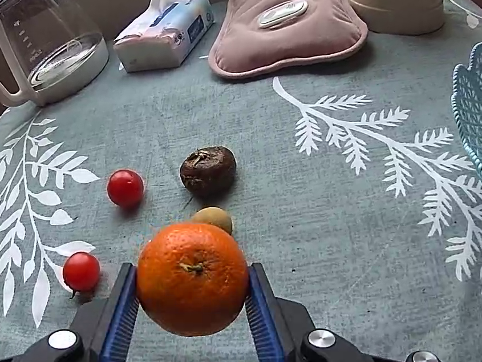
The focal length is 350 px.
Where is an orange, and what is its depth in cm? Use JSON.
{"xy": [193, 276], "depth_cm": 10.4}
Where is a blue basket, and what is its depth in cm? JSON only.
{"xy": [477, 131], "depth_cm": 16.8}
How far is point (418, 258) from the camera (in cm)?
16.2
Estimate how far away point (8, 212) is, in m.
0.341
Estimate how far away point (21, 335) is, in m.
0.225
